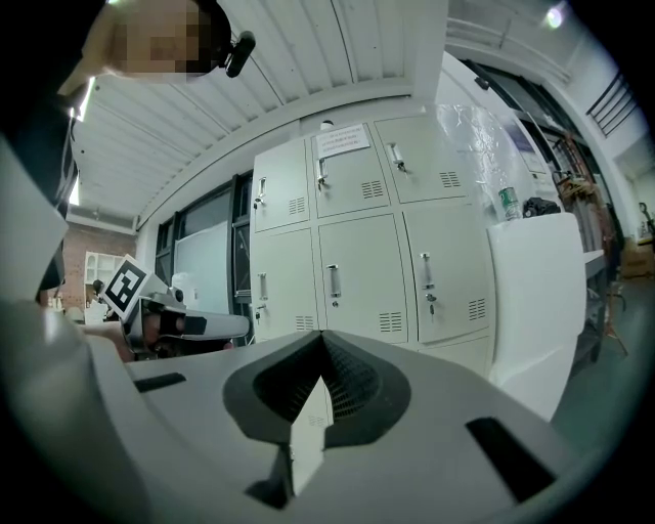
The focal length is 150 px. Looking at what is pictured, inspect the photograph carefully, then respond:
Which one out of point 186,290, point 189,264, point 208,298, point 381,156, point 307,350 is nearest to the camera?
point 307,350

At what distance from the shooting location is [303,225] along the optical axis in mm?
571

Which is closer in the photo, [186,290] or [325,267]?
[325,267]

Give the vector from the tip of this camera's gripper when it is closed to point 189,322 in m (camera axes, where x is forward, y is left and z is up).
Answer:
(0.013, 0.131, -0.014)

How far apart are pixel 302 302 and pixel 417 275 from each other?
39.4cm

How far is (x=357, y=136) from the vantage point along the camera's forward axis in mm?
548

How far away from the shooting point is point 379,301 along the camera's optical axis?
464 millimetres

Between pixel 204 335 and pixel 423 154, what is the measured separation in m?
0.767

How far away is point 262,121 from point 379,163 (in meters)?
1.608

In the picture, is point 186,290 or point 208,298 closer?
point 186,290

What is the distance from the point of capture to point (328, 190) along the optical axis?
0.558m

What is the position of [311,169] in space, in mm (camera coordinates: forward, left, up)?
(592, 58, 368)

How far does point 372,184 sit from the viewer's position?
512mm

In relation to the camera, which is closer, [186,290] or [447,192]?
[447,192]

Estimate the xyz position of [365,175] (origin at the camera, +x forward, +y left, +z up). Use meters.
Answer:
(0.522, -0.149, 0.303)

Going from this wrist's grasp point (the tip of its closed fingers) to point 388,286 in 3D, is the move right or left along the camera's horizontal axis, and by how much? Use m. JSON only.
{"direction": "right", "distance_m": 0.205}

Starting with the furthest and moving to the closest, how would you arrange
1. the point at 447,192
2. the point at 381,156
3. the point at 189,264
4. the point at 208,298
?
the point at 189,264 > the point at 208,298 > the point at 381,156 > the point at 447,192

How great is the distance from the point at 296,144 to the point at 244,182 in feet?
5.304

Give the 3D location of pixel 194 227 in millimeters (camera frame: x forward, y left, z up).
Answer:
(2134, 2208, 505)

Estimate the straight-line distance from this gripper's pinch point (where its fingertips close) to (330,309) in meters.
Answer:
0.418

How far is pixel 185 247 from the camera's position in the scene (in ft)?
6.897

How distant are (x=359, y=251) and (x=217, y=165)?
2.228 metres

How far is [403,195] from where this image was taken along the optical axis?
475 millimetres

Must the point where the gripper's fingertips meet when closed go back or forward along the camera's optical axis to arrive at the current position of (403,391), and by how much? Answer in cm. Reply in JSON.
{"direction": "back", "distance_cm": 6.4}

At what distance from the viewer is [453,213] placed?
41.8cm

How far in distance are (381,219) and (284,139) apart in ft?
5.101

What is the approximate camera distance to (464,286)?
0.387 metres
